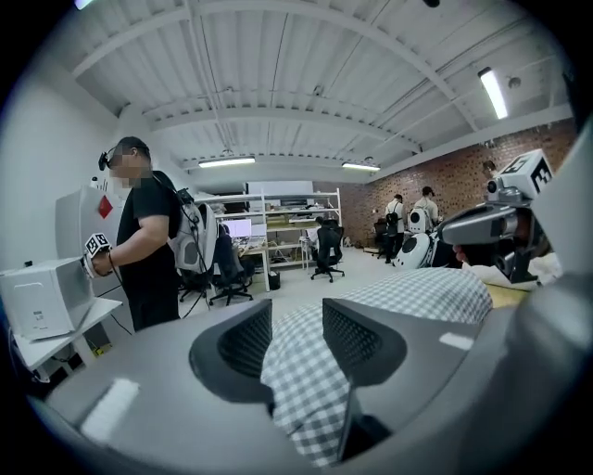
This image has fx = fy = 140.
Which one is less deep in the scene, point (x=234, y=294) or point (x=309, y=276)?

Point (x=234, y=294).

Calculate the distance from point (x=213, y=306) to point (x=325, y=289).

~5.0ft.

depth from camera for point (x=326, y=254)

~7.3ft.

